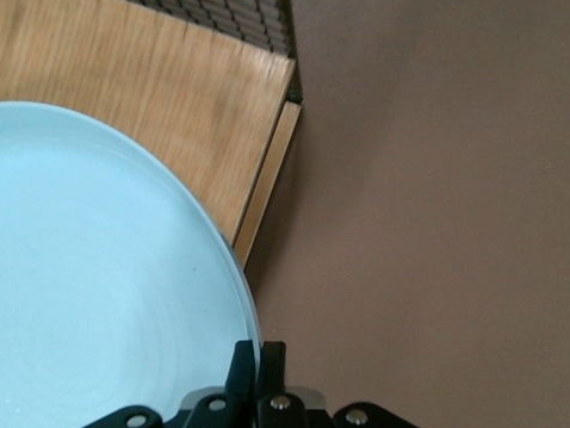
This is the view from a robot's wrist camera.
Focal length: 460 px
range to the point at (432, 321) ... 357 mm
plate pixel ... (50, 270)
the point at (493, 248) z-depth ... 347 mm
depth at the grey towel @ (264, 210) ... Grey towel not visible
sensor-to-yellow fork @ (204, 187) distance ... Not in view
